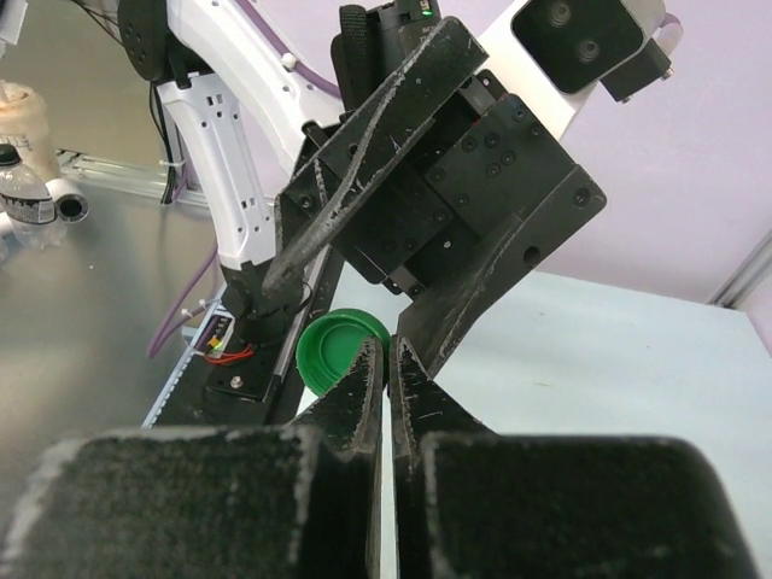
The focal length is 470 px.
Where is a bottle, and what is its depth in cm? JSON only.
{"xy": [25, 198], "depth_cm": 63.8}
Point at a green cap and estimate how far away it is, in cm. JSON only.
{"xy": [328, 346], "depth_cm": 15.9}
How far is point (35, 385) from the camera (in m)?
0.55
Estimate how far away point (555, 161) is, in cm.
19.6
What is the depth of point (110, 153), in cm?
92.2
